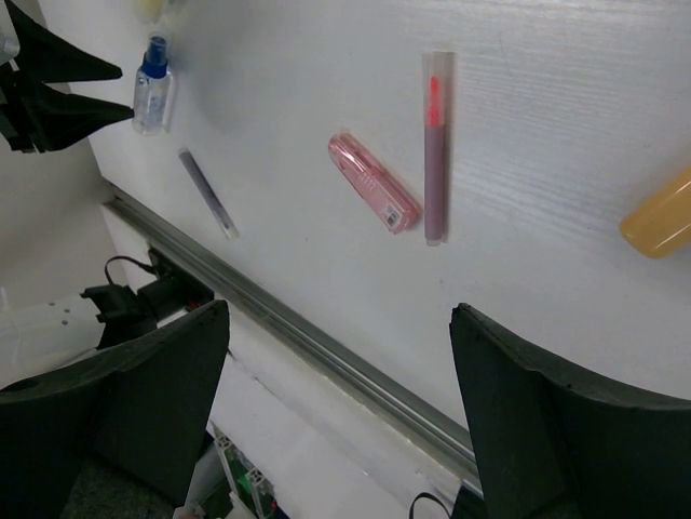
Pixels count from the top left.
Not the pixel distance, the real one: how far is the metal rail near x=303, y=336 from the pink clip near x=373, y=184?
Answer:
0.256 metres
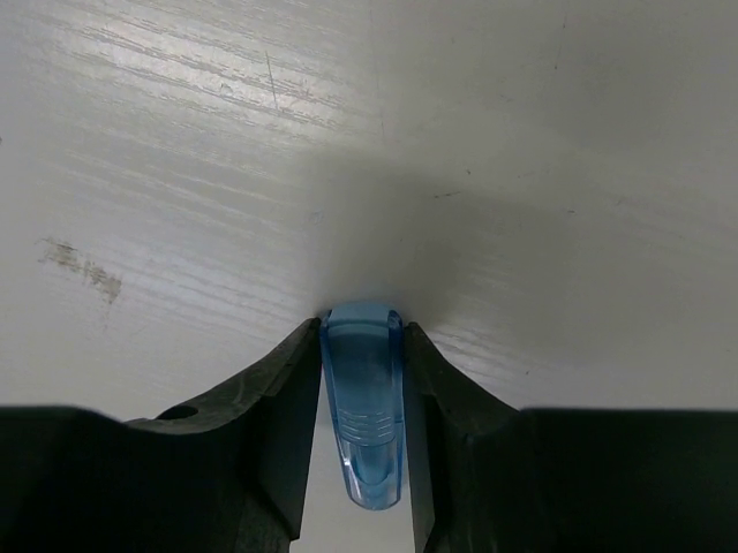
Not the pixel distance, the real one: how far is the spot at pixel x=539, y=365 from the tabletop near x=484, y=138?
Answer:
0.078 metres
